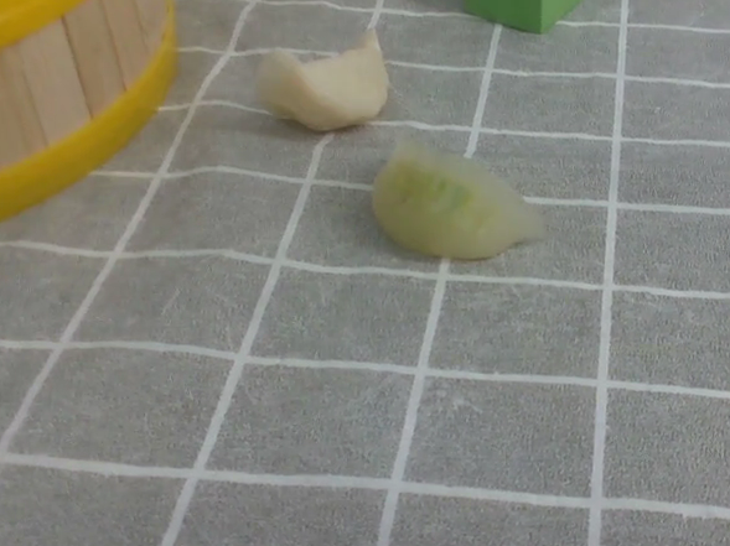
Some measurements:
Query: An arm moving in from the image's right side grabs the first object it reaches horizontally. Which is it, the yellow-green dumpling at [452, 213] or the pale dumpling at [326, 92]?
Result: the yellow-green dumpling
Query: Reading the image from its left edge, does the pale dumpling at [326, 92] come later than the yellow-green dumpling at [452, 213]?
Result: no
